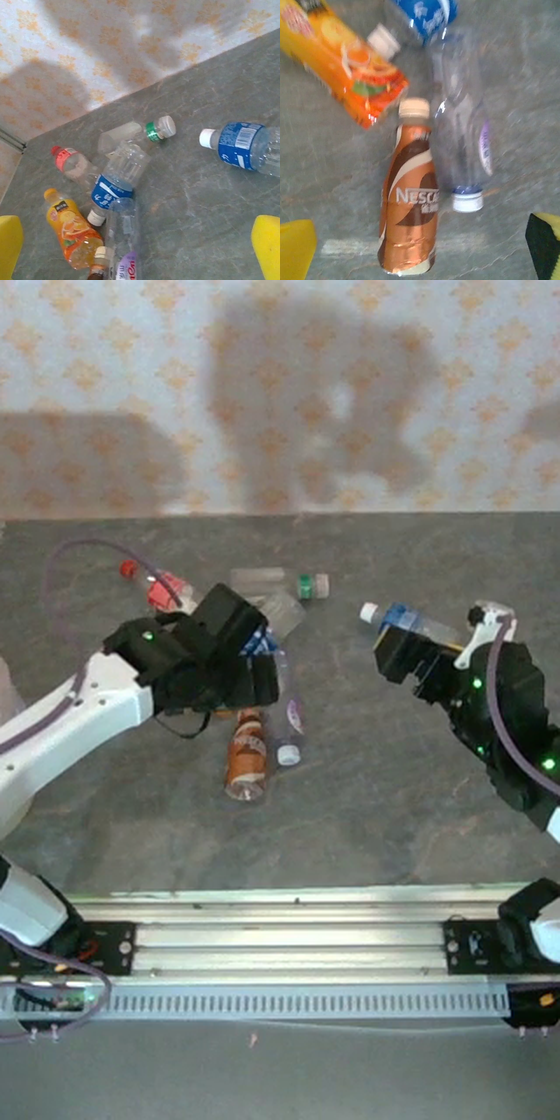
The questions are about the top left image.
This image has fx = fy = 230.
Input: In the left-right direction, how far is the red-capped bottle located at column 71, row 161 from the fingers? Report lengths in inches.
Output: left by 5.7 inches
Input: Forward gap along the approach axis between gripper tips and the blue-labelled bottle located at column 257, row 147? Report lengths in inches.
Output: approximately 7.5 inches
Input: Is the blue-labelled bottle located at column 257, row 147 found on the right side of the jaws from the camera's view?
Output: yes
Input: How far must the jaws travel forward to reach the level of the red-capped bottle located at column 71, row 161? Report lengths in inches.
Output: approximately 14.8 inches
